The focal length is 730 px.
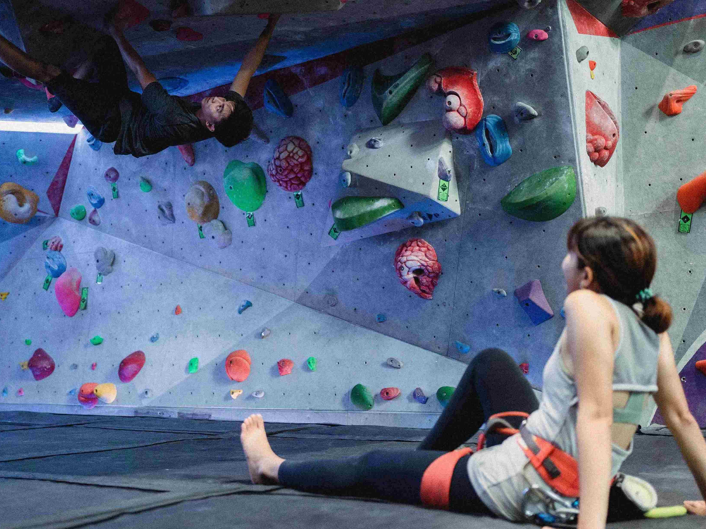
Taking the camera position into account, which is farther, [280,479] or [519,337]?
[519,337]

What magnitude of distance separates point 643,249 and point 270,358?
3.56m

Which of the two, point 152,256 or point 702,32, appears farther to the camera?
point 152,256

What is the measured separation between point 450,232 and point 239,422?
1.80 metres

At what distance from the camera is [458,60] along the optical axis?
389 cm

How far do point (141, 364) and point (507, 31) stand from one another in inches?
131

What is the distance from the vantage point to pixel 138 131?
3.55 m

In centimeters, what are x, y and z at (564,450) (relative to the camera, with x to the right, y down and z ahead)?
(41, 36, 143)

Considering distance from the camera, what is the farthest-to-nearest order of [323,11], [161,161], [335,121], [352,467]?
[161,161] > [335,121] > [323,11] > [352,467]

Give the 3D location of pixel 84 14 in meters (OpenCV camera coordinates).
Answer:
(-1.25, -1.17, 3.36)

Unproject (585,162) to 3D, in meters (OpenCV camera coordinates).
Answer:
(1.16, -0.51, 3.68)

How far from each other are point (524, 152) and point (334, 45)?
1.26 m

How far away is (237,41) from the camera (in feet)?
12.9

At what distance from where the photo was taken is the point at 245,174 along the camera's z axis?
473 centimetres

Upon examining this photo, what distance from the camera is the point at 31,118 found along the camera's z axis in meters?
5.66

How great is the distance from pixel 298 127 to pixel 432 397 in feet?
6.07

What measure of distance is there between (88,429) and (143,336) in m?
1.26

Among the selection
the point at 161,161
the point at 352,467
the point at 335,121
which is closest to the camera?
the point at 352,467

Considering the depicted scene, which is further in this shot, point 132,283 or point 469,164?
point 132,283

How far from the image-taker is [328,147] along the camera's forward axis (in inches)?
175

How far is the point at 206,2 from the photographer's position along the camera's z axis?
3.18 meters

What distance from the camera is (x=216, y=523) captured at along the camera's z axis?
1.60 meters

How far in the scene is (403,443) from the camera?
3.31m
